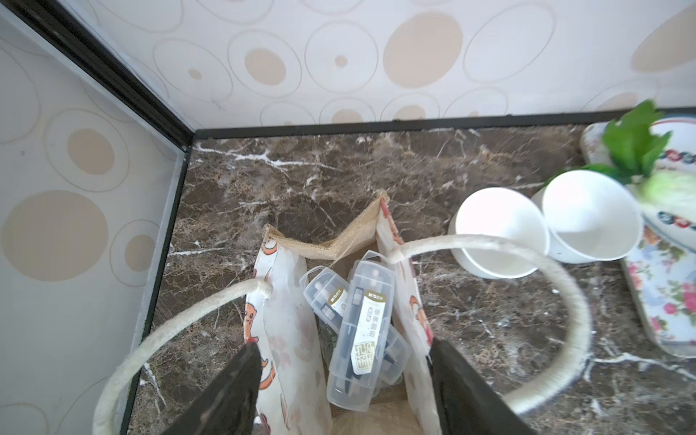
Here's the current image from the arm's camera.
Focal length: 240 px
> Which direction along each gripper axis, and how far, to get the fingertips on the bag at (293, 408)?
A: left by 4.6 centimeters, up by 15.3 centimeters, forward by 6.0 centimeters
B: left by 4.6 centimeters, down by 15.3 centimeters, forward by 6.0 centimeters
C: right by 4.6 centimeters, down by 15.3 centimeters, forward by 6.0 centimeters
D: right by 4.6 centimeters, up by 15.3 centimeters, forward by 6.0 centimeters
B: left by 4.6 centimeters, down by 15.3 centimeters, forward by 6.0 centimeters
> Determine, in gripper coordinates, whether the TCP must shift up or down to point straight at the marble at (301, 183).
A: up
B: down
B: down
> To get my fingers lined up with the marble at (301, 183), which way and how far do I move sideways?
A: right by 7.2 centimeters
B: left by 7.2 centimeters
B: left by 7.2 centimeters
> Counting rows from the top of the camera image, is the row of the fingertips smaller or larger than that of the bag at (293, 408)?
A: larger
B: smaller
B: smaller
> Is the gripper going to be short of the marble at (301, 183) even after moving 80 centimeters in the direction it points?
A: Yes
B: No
B: No
